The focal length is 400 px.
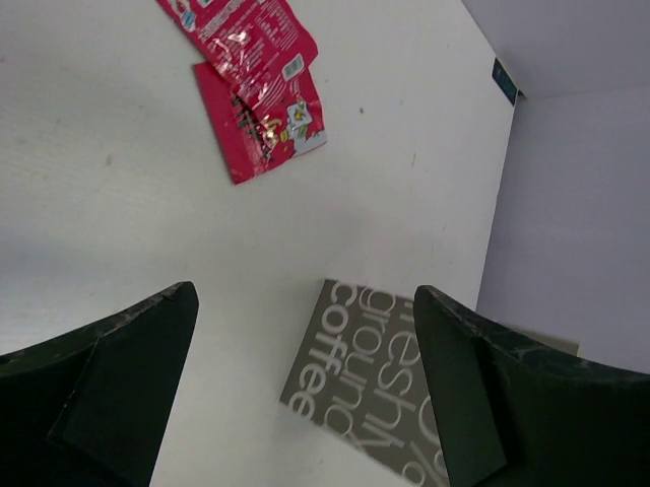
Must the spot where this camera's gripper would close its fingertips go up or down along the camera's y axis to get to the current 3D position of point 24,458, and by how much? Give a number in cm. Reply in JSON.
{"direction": "down", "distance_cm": 1.9}

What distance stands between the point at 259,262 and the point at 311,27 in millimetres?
212

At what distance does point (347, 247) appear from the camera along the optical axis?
1.385 feet

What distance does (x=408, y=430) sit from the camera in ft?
0.958

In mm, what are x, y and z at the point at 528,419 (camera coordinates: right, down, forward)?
(37, 30, 68)

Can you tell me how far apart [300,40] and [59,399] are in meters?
0.319

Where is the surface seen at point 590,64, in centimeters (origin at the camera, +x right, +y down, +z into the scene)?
(41.8, -28.0, 60.3)

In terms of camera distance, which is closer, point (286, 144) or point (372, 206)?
point (286, 144)

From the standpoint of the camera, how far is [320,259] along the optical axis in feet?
1.295

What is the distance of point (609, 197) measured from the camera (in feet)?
2.052

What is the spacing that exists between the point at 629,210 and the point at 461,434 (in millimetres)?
681

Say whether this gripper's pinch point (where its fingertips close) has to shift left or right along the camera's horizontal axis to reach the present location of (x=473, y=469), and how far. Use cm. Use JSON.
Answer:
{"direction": "right", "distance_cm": 4.2}

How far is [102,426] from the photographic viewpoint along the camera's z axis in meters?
0.087

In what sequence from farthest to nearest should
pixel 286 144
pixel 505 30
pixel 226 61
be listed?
pixel 505 30 → pixel 286 144 → pixel 226 61

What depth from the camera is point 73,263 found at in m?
0.242

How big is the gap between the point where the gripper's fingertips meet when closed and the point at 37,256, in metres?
0.175

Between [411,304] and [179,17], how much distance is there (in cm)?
27.4

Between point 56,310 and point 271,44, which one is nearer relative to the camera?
point 56,310

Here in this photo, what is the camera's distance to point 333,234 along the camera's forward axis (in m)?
0.404

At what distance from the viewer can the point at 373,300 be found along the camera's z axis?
35.8 cm

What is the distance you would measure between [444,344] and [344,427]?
0.806 ft

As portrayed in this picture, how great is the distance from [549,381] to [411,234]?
45.5 centimetres

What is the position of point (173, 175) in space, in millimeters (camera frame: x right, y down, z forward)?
(-101, -51, 279)

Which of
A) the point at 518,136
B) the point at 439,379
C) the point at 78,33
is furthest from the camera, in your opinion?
the point at 518,136

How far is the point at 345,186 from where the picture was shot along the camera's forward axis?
0.408m

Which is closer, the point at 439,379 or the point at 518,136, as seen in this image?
the point at 439,379

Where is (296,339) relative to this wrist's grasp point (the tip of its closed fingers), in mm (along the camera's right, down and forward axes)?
(-15, 72, 236)
